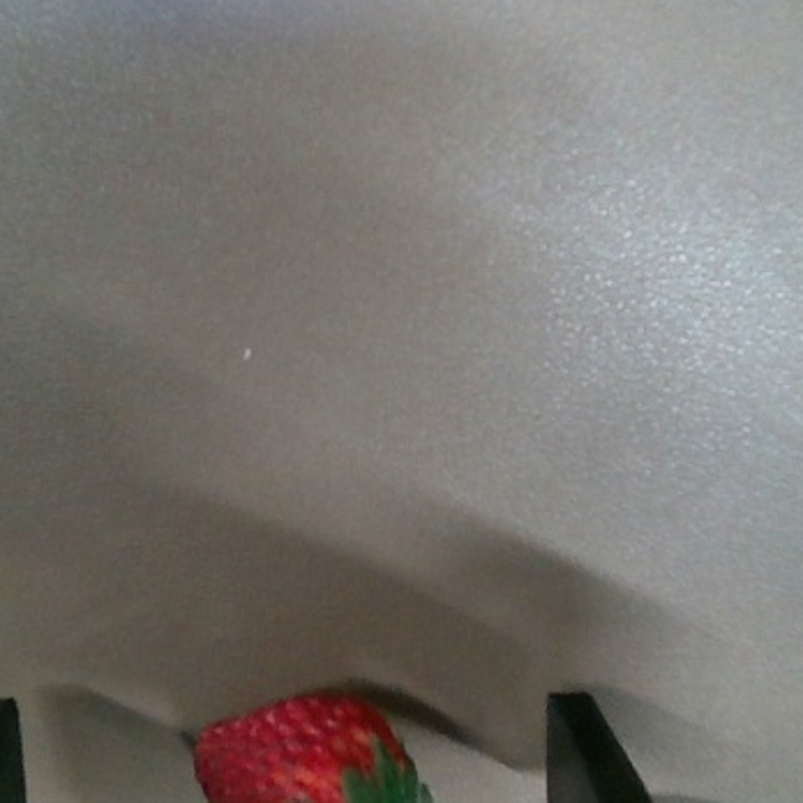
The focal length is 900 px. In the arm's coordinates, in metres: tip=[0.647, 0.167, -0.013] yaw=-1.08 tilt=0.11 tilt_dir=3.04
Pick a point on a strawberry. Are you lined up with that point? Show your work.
Strawberry: pixel (310, 785)
Where the gripper would land: (286, 711)
Error right in the picture ≈ 0.007 m
Error up in the picture ≈ 0.010 m (measured in the arm's xy plane; from this camera angle, the point appears below the landing spot)
Picture right, in the arm's axes = (cos(yaw), sin(yaw)) = (cos(-1.08), sin(-1.08)) = (0.471, -0.882)
Picture up, in the arm's axes = (-sin(yaw), cos(yaw)) = (0.882, 0.471)
Move = error right × picture right + error up × picture up = 0.007 × (0.471, -0.882) + 0.010 × (0.882, 0.471) = (0.012, -0.001) m
New position = tip + move = (0.647, 0.167) + (0.012, -0.001) = (0.659, 0.166) m
Distance to move = √(0.012² + (-0.001)²) = 0.012 m
Lined up (within 0.02 m)? 0.012 < 0.02, so yes
